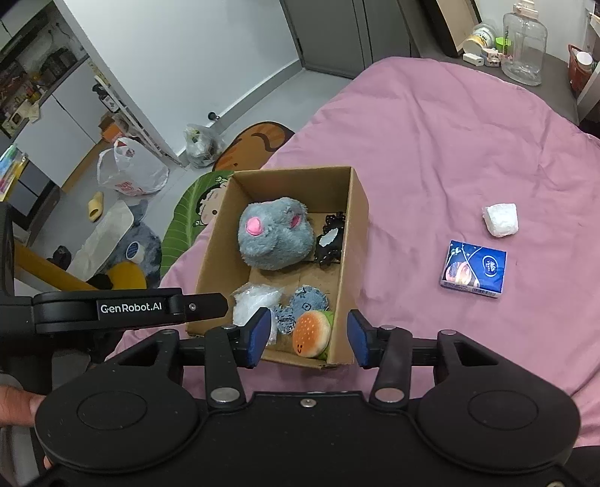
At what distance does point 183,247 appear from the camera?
100.9 cm

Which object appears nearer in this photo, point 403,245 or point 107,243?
point 403,245

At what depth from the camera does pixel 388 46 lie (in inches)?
38.23

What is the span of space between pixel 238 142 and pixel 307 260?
1.07m

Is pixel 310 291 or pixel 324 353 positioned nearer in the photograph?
pixel 324 353

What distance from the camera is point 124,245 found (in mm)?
1111

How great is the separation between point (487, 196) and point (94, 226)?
1.79 m

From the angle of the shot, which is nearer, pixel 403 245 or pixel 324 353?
pixel 324 353

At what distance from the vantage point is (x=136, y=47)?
740 mm

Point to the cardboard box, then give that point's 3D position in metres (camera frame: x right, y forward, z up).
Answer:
(358,240), at (0.052, 0.287, 0.007)

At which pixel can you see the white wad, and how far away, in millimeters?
[501, 220], 280 millimeters

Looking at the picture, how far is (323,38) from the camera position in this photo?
3.786ft

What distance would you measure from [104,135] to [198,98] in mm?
782

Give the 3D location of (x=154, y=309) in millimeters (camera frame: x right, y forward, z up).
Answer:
(-76, 121, -31)

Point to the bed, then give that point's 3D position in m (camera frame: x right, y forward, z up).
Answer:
(431, 142), at (0.186, 0.374, 0.158)

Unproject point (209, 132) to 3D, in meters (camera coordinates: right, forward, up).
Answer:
(-0.445, 1.126, 0.515)

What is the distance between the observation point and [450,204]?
0.33 metres

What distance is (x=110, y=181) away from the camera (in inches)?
41.46

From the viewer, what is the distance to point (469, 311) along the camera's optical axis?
26.5cm

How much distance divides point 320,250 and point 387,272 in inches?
3.25
